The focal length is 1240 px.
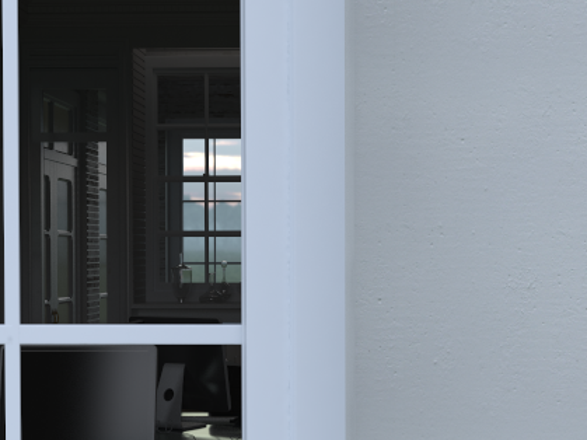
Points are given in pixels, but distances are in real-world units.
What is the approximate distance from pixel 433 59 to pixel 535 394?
0.43 metres

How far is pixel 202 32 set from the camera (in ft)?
23.4

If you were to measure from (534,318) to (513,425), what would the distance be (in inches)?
5.2

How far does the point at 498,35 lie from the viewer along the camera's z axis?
1510mm

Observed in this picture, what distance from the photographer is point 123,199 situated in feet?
23.3

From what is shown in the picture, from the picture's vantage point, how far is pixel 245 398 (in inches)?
55.5

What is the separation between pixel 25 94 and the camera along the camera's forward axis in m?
7.18

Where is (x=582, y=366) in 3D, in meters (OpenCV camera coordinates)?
(0.35, 0.18, 1.49)

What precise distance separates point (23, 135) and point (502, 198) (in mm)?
5965

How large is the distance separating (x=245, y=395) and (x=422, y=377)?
233mm

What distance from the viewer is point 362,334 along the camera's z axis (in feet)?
4.97

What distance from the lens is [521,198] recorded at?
1502 millimetres

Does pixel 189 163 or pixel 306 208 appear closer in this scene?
pixel 306 208

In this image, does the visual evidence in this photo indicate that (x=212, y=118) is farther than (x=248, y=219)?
Yes

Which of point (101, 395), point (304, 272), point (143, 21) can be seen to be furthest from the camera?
point (143, 21)

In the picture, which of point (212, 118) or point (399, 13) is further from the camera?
point (212, 118)

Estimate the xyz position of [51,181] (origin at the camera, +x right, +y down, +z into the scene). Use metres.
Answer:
(-1.53, -0.24, 7.96)

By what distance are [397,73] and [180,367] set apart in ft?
13.2

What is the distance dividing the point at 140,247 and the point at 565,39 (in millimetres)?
5955

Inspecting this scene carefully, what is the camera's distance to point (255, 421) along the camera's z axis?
1404 millimetres

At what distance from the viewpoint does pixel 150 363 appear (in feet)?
12.5

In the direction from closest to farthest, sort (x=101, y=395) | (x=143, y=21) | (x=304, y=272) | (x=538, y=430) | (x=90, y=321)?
(x=304, y=272)
(x=538, y=430)
(x=101, y=395)
(x=143, y=21)
(x=90, y=321)

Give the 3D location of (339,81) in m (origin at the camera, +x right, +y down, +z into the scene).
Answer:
(0.05, -0.15, 1.39)
